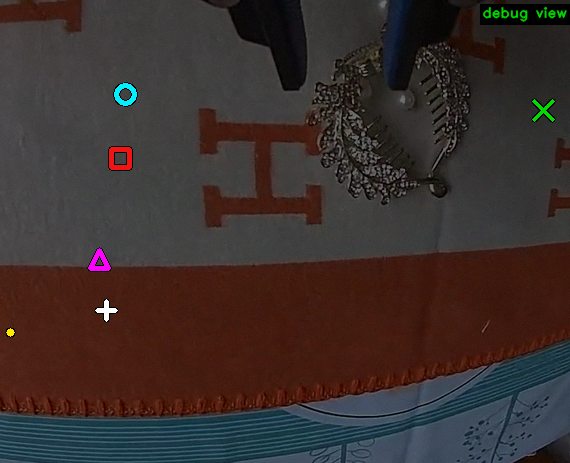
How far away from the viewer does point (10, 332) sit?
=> 6.2 in
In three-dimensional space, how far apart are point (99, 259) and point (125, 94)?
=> 2.5 in
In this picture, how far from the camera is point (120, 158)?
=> 5.7 in
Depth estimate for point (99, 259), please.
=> 6.1 in
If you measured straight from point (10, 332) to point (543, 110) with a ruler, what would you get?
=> 10.5 in
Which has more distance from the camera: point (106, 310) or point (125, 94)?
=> point (106, 310)
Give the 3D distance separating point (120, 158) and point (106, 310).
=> 2.4 in
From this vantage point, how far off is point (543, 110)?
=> 6.9 in
